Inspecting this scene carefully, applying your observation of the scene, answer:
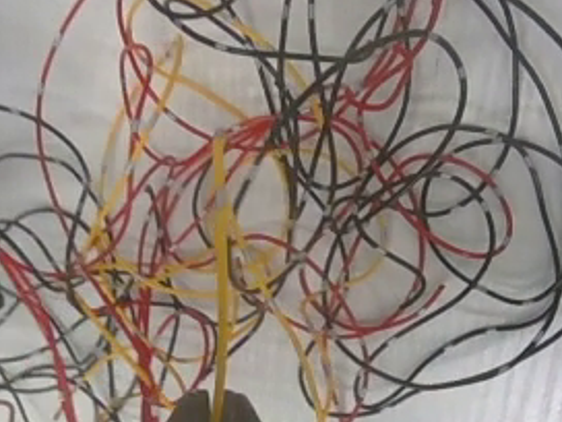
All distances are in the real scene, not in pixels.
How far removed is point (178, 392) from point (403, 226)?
0.325ft

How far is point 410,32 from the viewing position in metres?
0.245

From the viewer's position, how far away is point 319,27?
0.253 metres

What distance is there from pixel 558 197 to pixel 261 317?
0.322 ft

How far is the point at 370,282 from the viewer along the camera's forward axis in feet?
0.835

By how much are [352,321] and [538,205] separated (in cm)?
6.5

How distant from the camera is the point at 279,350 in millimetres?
267

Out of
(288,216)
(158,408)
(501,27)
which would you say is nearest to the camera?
(501,27)

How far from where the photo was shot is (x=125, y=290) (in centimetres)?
28.0

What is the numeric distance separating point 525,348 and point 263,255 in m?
0.086

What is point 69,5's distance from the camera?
0.280 meters

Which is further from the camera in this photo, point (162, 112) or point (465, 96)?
point (162, 112)

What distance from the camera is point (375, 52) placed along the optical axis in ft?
0.816

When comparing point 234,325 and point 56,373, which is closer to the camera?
point 234,325

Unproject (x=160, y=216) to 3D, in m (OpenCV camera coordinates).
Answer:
(-0.040, 0.002, 0.273)

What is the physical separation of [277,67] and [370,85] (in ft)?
0.098

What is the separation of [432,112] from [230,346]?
9.9 centimetres

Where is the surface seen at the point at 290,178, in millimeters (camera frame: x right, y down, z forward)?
(3, -10, 259)

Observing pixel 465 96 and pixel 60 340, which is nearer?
pixel 465 96

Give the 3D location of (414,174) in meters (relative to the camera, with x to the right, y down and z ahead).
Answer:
(0.040, -0.010, 0.248)

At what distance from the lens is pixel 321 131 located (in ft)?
0.839

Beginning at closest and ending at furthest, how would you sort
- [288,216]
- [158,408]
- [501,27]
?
[501,27]
[288,216]
[158,408]

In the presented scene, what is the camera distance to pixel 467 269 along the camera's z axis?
24.5 cm
